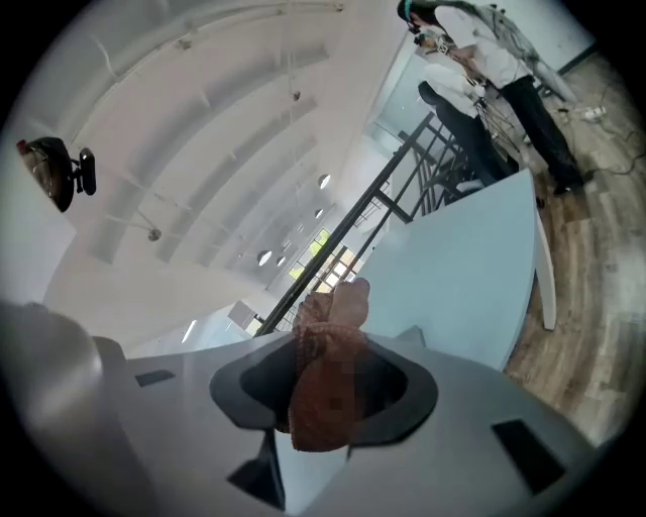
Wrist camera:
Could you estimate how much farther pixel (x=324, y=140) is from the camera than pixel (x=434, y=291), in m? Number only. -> 4.21
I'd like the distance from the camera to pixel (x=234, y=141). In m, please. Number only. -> 2.43
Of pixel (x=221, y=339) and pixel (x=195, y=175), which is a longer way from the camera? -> pixel (x=221, y=339)
